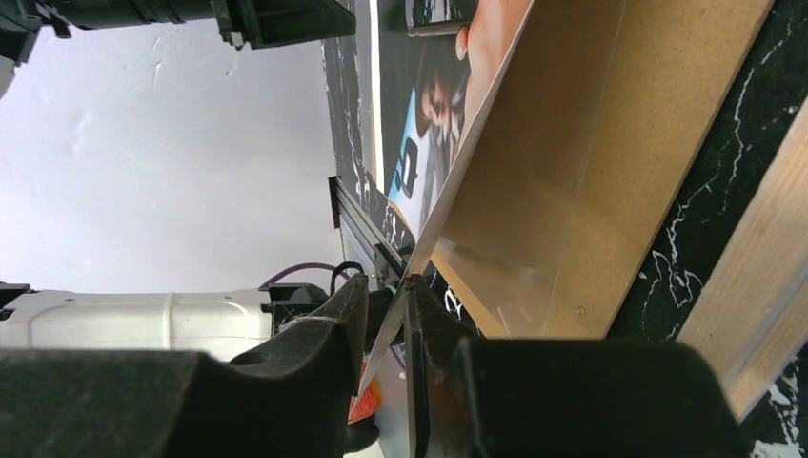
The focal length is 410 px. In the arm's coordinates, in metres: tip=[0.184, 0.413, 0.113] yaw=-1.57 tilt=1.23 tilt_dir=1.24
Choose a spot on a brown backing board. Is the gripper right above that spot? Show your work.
Brown backing board: pixel (539, 224)
Where the gripper would land: (583, 234)
Offset right in the image ≈ -0.026 m
Offset up in the image ≈ -0.009 m (measured parallel to the ground, though from here the point appears above the landing spot)
Image right, in the arm's axes = (cos(yaw), sin(yaw)) = (cos(-1.57), sin(-1.57)) = (0.001, -1.000)
Image up, in the arm's axes = (-sin(yaw), cos(yaw)) = (1.000, 0.001)
Move = offset right * image right + offset up * image up = -0.026 * (0.001, -1.000) + (-0.009) * (1.000, 0.001) = (-0.009, 0.026) m
Goal = tip + move = (0.184, 0.413) + (-0.009, 0.026) = (0.175, 0.439) m
Length of the move = sqrt((-0.009)^2 + 0.026^2) = 0.028 m
Lined up (within 0.02 m)? 0.028 >= 0.02, so no
